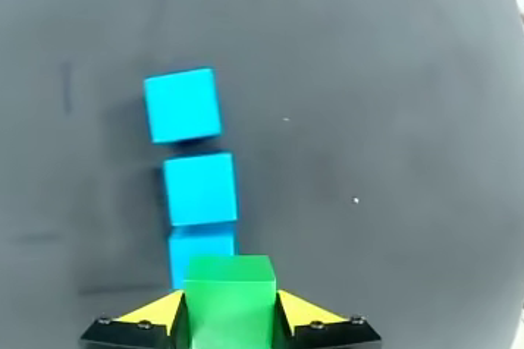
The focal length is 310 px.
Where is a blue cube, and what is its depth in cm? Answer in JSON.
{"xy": [181, 98], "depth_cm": 13.1}
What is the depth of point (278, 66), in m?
0.16
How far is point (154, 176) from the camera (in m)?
0.16
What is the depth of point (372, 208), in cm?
17.0
